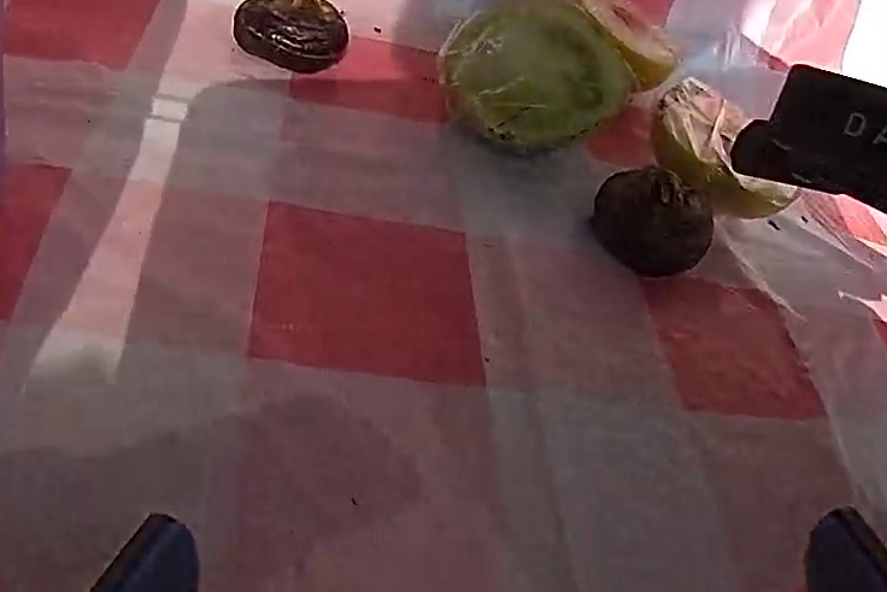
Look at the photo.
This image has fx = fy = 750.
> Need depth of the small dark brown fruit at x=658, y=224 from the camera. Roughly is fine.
Roughly 22 centimeters from the viewpoint.
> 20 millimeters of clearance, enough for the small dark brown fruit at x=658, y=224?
no
